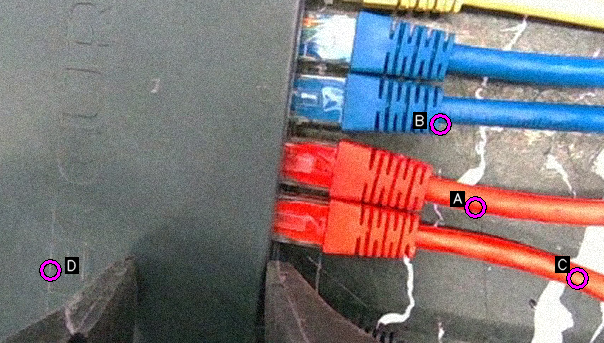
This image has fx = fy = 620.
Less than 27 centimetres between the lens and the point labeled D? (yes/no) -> yes
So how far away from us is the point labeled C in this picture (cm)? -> The point labeled C sits about 15.0 centimetres away.
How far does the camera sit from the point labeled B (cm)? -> Roughly 15.8 centimetres from the viewpoint.
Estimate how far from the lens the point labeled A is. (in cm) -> That's 14.9 centimetres.
